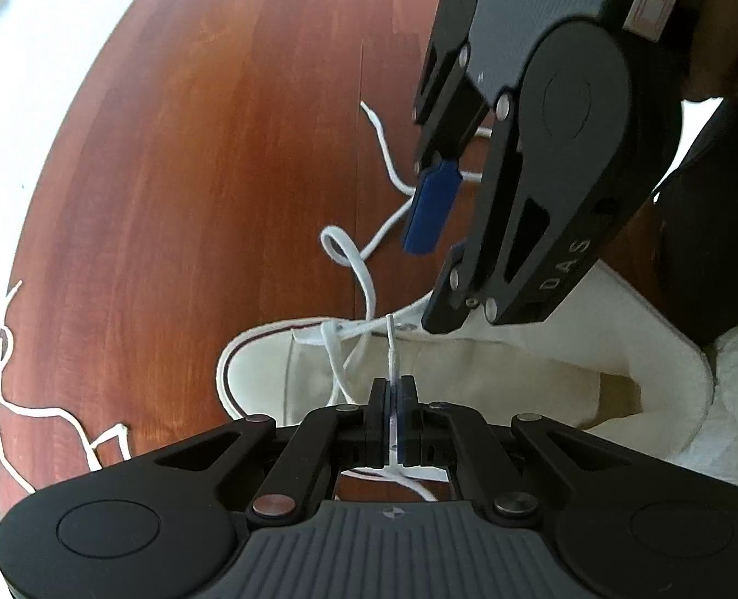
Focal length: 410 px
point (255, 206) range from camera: 308 mm
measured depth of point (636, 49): 60 mm
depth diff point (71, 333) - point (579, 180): 250 mm
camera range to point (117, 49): 477 mm
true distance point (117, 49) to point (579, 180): 712 mm
